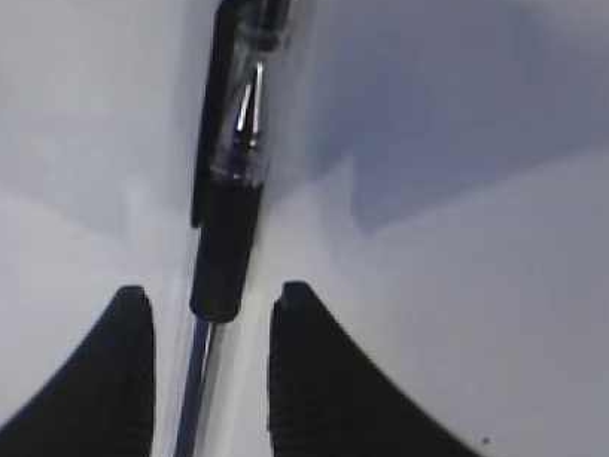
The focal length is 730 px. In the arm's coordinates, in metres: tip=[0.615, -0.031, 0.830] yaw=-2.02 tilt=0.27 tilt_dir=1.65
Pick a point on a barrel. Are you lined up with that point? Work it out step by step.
Barrel: pixel (207, 296)
Going straight down, the gripper lands at: (226, 235)
Gap right in the picture ≈ -0.003 m
Gap up in the picture ≈ -0.015 m
Picture right, in the arm's axes = (cos(yaw), sin(yaw)) = (cos(-2.02), sin(-2.02)) = (-0.434, -0.901)
Picture up, in the arm's axes = (-sin(yaw), cos(yaw)) = (0.901, -0.434)
Move = gap right × picture right + gap up × picture up = -0.003 × (-0.434, -0.901) + (-0.015) × (0.901, -0.434) = (-0.012, 0.009) m
New position = tip + move = (0.615, -0.031) + (-0.012, 0.009) = (0.603, -0.022) m
Distance to move = √((-0.012)² + 0.009²) = 0.015 m
Lined up (within 0.02 m)? 0.015 < 0.02, so yes
